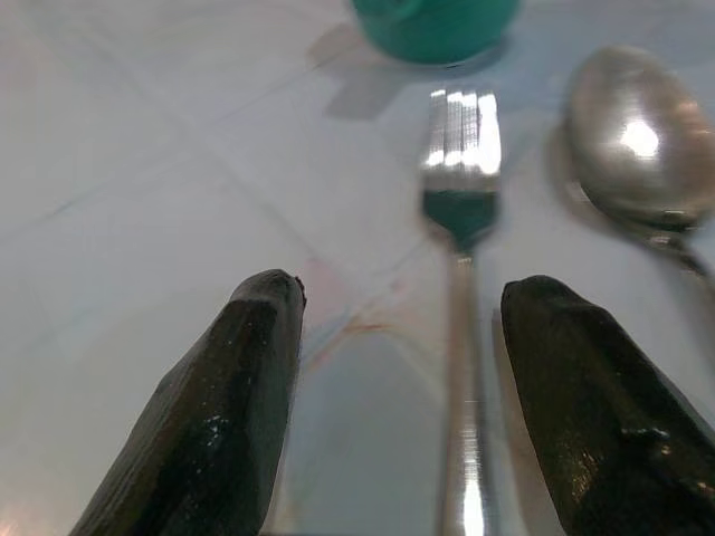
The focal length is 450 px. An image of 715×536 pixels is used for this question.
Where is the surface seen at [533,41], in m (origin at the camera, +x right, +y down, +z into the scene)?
(0.078, -0.097, 0.203)

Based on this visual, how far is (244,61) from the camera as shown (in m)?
0.220

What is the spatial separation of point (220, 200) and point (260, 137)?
0.118ft

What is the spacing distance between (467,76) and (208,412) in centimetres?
17.0

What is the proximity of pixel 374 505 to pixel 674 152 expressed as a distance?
112 mm

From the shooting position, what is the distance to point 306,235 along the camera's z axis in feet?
0.439

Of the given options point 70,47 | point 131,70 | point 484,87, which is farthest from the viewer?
point 70,47

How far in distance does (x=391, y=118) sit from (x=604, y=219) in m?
0.082

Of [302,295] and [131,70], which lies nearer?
[302,295]

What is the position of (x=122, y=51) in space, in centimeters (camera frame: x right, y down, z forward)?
(-12.9, -11.4, 24.8)

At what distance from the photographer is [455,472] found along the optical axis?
0.085 meters

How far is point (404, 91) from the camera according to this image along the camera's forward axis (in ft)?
0.600

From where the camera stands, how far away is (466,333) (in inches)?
4.16

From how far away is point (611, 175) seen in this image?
11.9cm

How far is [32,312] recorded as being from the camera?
0.123m

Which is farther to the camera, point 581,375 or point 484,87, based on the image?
point 484,87

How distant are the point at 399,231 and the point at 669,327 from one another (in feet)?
0.225

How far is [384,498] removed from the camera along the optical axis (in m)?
0.084

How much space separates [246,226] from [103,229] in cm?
4.7

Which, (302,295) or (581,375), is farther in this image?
(302,295)

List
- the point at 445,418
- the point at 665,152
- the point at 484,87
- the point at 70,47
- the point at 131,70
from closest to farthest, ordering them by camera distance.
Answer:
the point at 445,418 < the point at 665,152 < the point at 484,87 < the point at 131,70 < the point at 70,47

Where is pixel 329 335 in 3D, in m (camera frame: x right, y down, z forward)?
(-0.007, 0.018, 0.110)

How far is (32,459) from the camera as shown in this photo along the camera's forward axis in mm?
96
